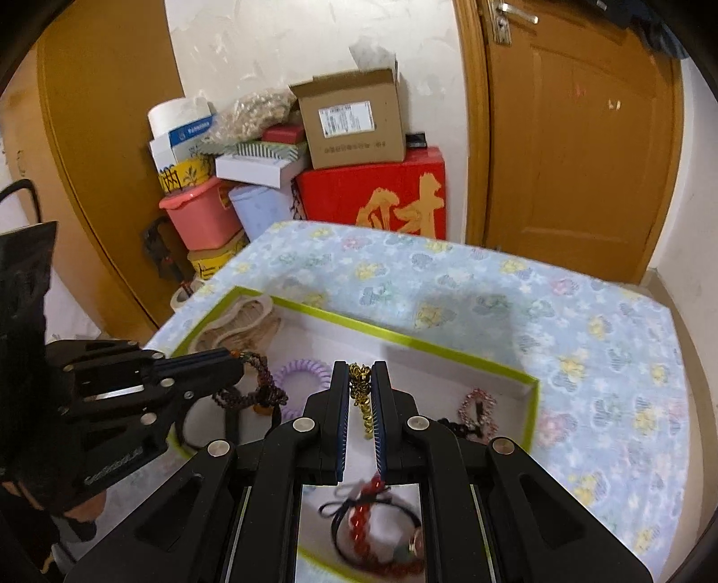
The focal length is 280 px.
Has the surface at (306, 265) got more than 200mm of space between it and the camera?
Yes.
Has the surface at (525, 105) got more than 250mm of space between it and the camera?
Yes.
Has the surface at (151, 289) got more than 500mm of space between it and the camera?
Yes.
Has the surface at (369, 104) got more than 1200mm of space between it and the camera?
No.
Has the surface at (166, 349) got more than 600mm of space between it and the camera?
No.
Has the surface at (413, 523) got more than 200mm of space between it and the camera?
No.
